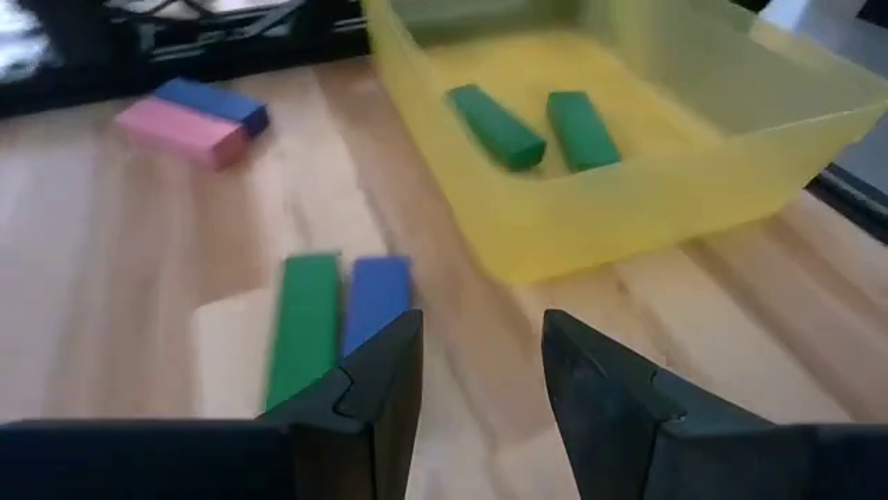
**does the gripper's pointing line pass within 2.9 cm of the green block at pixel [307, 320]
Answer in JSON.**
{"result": false}

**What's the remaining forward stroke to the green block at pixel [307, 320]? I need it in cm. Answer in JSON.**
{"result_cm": 5.7}

